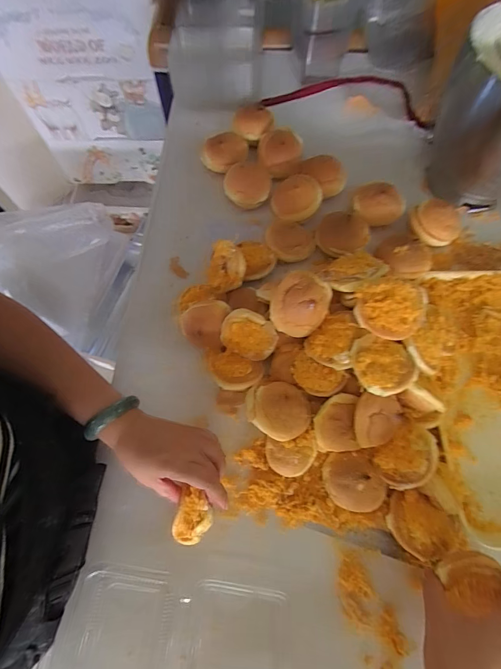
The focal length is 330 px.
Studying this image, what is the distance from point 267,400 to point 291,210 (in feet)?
1.113

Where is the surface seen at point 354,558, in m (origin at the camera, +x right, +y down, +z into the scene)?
(0.129, 0.276, 0.401)

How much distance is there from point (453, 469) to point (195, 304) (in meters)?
0.402

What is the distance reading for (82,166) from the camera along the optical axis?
1.410m

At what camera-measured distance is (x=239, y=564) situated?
1.330 feet

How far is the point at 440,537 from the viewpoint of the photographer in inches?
15.19

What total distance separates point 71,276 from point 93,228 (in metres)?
0.198

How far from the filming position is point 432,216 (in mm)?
534

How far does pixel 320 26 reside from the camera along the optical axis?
26.10 inches

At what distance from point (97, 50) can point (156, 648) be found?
55.55 inches

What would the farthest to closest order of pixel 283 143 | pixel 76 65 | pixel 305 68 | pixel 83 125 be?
pixel 83 125, pixel 76 65, pixel 305 68, pixel 283 143

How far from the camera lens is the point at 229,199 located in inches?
23.42

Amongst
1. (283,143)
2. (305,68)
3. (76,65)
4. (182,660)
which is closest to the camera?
(182,660)

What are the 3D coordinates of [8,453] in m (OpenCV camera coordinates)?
(-0.176, 0.087, 0.236)

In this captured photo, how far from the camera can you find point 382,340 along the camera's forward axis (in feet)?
1.320

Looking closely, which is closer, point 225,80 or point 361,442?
point 361,442

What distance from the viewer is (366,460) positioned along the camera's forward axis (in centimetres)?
41.7

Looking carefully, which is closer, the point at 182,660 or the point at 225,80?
the point at 182,660

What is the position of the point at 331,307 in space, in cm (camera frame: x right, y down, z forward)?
(12.2, -4.1, 48.9)

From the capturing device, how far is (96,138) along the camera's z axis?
1.286 m

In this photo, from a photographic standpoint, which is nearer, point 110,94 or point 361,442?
point 361,442

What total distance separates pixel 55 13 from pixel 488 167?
115.0 cm

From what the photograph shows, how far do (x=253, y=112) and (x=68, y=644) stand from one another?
87.8cm
